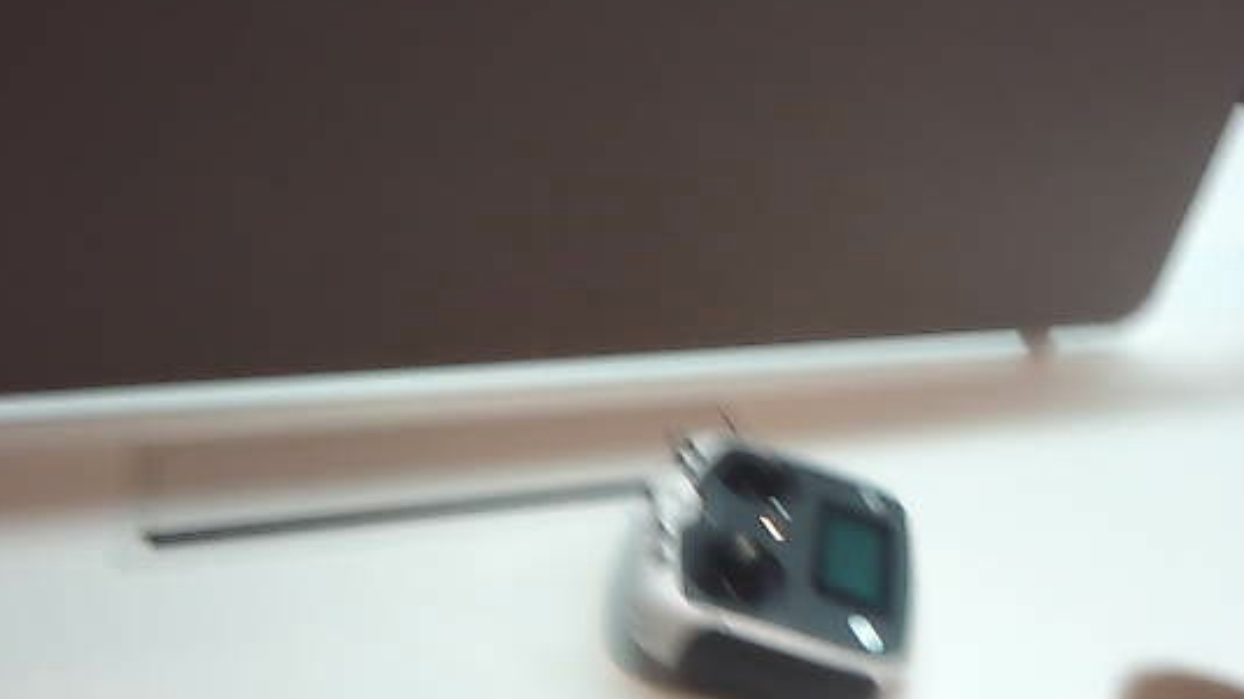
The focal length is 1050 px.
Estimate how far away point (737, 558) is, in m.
0.542
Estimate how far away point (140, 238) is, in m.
0.588
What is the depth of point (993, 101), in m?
0.716
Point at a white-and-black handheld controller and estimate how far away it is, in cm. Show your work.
Position in the image: (772, 583)
Edges: (642, 545), (910, 606)
Apparent span = √((910 − 642)² + (606 − 545)²) = 275 px
Actual span ≈ 14.4 cm
Depth = focal length × actual span ÷ apparent span = 1050 × 14.4 ÷ 275 = 55.0 cm
